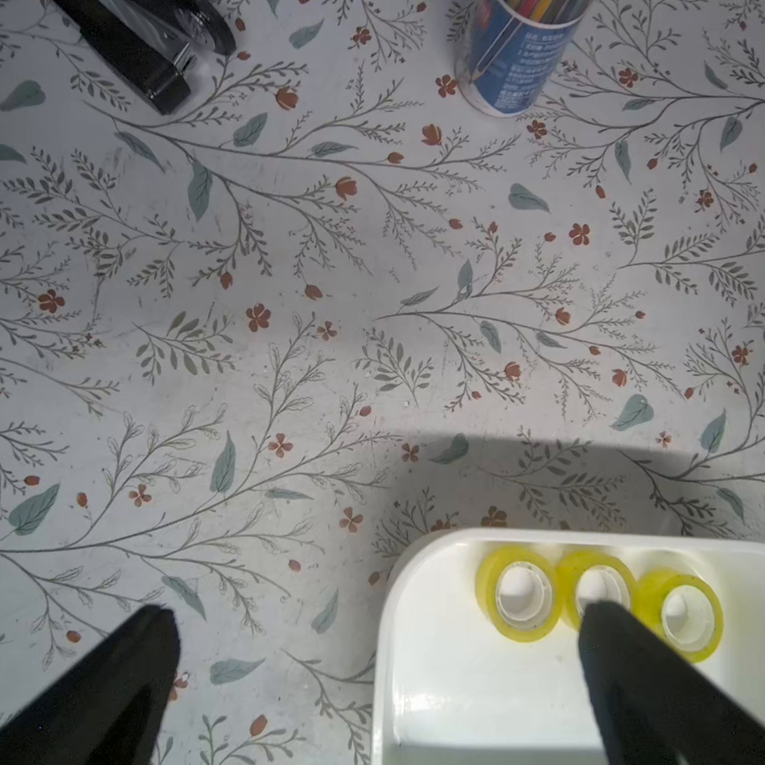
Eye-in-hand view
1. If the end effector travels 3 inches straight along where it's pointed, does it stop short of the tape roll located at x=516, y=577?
yes
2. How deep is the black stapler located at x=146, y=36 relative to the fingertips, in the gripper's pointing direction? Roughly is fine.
28 centimetres
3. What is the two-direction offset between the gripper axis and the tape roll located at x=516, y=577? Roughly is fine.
right: 9 centimetres, down: 14 centimetres
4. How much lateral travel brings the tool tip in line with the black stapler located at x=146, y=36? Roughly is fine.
left: 15 centimetres
